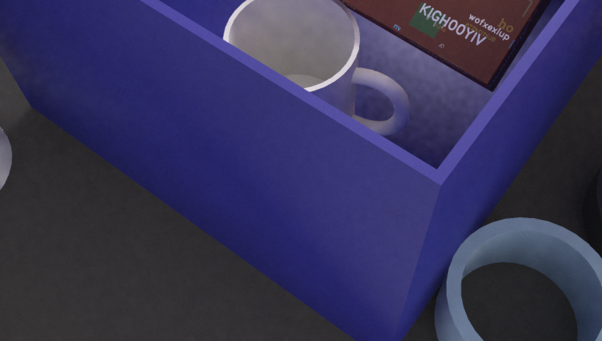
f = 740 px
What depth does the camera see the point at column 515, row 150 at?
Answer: It's 38.1 centimeters away.
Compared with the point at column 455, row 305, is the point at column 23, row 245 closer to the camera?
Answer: no
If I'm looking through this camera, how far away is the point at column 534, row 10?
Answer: It's about 39.4 centimeters away.
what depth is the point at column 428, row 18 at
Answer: 41.0 centimeters from the camera.
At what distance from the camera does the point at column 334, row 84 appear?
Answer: About 41.5 centimeters from the camera.
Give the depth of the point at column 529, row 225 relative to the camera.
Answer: It's roughly 41.5 centimeters from the lens.
